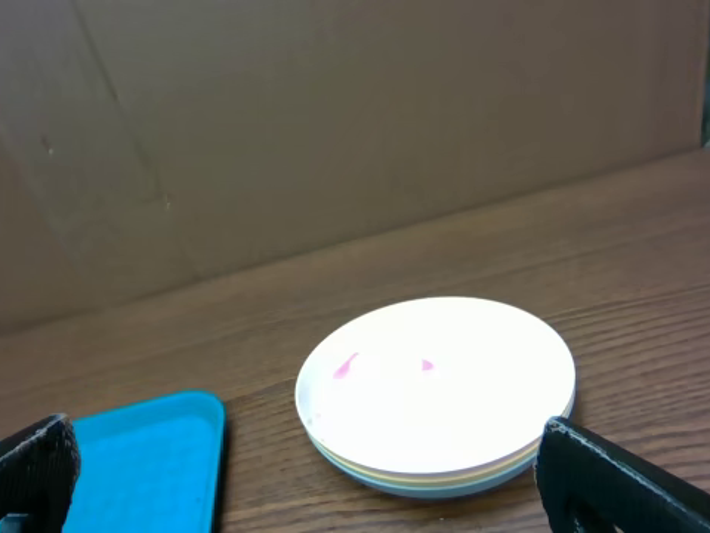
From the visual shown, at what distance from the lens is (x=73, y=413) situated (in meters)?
0.432

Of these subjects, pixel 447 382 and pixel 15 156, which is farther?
pixel 15 156

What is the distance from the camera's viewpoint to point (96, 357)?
518 millimetres

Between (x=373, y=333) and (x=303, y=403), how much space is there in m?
0.093

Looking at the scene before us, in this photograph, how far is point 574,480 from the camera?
8.6cm

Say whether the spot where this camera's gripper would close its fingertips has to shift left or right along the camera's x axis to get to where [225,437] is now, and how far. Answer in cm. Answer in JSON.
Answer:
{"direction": "left", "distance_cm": 9.0}

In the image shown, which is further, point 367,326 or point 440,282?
point 440,282

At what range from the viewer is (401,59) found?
0.542 m

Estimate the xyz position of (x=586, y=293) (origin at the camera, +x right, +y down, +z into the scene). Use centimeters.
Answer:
(19.1, 2.3, 41.9)

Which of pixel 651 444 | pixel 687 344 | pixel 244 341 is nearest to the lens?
pixel 651 444

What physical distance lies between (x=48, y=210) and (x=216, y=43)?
0.299 metres

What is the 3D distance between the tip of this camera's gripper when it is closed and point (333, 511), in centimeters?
22.3

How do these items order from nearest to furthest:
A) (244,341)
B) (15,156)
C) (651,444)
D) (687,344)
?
(651,444)
(687,344)
(244,341)
(15,156)

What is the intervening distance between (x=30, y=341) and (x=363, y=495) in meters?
0.540

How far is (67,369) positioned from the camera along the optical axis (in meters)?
0.510

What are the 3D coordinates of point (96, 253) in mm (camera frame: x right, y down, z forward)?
(-341, -17, 601)

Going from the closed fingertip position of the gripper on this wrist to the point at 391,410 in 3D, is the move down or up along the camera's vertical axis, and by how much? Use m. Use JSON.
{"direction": "down", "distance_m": 0.066}

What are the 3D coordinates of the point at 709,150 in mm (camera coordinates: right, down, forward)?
(419, -138, 613)

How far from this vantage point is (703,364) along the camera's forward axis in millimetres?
327

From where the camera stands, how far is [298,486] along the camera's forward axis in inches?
12.12

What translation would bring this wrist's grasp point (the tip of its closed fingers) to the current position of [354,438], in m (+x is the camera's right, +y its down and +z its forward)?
(0.009, 0.080, 0.226)

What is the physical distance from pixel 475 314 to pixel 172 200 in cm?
39.6

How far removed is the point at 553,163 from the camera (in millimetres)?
619

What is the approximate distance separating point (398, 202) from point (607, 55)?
0.281 metres

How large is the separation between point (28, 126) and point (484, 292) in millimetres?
537

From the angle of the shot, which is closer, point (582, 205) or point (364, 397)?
point (364, 397)

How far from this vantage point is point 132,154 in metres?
0.551
